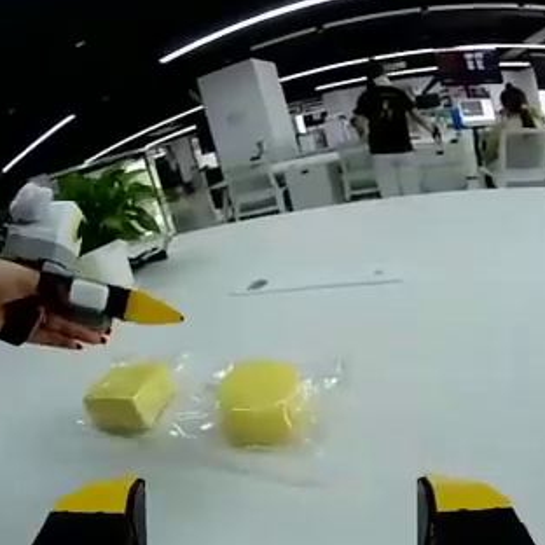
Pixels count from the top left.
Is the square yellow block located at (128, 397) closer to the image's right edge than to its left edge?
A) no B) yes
A

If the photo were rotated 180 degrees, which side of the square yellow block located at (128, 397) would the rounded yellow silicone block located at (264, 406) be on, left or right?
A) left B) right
A

